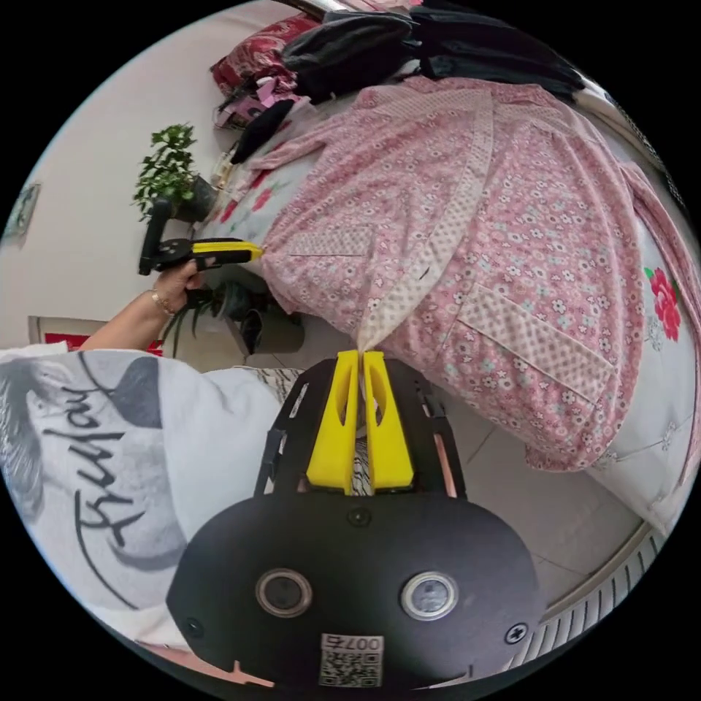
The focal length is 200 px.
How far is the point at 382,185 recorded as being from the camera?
0.24 meters

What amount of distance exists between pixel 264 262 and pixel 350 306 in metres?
0.24

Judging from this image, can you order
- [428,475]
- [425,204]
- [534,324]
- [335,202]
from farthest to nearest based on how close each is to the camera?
[335,202] > [425,204] > [534,324] > [428,475]

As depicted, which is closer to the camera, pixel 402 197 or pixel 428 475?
pixel 428 475

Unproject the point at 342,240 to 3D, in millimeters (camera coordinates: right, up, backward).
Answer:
(-14, 168, -268)

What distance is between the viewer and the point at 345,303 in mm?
276

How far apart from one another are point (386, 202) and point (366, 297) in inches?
5.62

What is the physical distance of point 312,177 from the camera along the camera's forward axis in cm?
31.6

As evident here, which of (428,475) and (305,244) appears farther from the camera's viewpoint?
(305,244)

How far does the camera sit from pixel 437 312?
0.20 meters

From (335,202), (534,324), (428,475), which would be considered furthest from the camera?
(335,202)

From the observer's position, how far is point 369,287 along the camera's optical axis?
24.3 cm

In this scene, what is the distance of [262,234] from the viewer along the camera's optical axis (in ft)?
1.33

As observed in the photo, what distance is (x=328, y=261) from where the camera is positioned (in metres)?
0.28

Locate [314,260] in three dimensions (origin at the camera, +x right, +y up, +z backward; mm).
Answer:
(-59, 152, -298)

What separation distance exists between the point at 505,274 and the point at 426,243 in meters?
0.09

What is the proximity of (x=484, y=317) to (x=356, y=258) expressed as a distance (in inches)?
6.81

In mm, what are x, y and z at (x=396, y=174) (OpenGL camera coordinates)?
(68, 273, -230)

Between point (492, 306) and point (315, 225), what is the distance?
0.29 meters

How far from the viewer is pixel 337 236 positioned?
27.3 centimetres

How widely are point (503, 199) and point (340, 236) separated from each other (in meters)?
0.23

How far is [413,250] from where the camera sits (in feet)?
0.68

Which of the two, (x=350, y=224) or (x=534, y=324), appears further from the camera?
(x=350, y=224)
